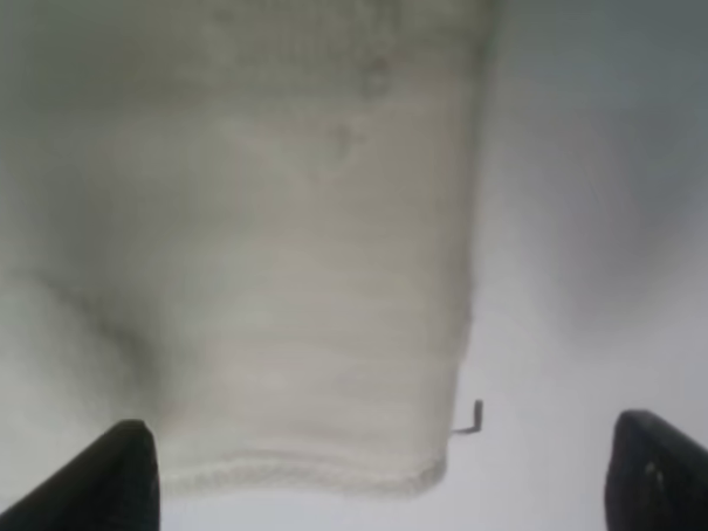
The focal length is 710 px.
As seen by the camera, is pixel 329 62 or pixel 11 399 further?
pixel 11 399

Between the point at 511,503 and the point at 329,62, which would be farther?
the point at 511,503

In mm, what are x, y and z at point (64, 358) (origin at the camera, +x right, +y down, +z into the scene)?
(-58, 19, 144)

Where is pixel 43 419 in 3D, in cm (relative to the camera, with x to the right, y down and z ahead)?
(-6.6, 3.3, 15.2)

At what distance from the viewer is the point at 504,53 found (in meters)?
0.112

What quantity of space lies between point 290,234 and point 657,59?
6.6 centimetres

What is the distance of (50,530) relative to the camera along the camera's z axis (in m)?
0.077

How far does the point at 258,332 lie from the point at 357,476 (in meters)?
0.040

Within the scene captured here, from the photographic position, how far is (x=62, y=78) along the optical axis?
119 millimetres

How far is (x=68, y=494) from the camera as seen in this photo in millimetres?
84

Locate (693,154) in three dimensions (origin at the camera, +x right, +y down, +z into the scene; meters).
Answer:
(0.056, -0.018, 0.119)

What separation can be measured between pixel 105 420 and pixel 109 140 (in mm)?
62

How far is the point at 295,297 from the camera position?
0.436 ft

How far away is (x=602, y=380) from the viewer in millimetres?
139

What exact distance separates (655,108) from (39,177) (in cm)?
10.5

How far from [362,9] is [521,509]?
0.353 feet

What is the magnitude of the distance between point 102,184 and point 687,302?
107 millimetres

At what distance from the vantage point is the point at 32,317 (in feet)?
0.460

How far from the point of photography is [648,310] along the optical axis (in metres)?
0.132

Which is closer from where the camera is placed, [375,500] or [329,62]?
[329,62]

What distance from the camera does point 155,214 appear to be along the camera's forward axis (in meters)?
0.129
